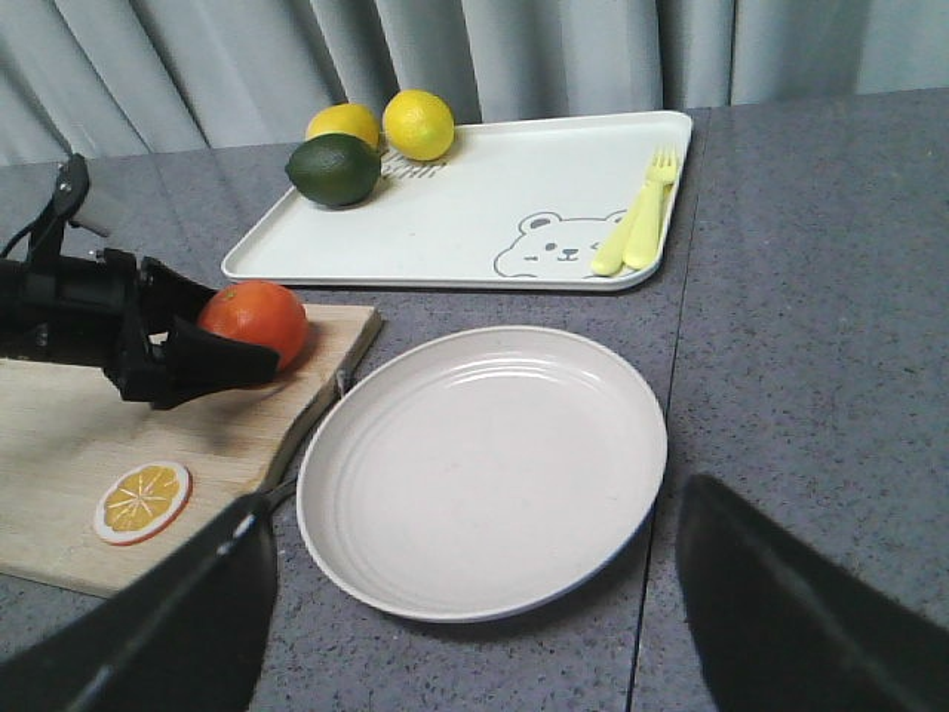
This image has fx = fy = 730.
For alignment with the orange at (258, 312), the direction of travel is left.
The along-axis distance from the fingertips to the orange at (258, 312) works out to 34.0 cm.
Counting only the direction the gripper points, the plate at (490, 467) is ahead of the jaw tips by 25.5 cm.
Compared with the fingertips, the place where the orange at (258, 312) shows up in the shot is higher.
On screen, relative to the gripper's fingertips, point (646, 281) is higher.
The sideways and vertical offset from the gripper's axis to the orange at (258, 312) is 13.9 cm left and 7.6 cm down.
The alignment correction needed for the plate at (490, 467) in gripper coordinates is 0.6 cm right and 13.7 cm down.
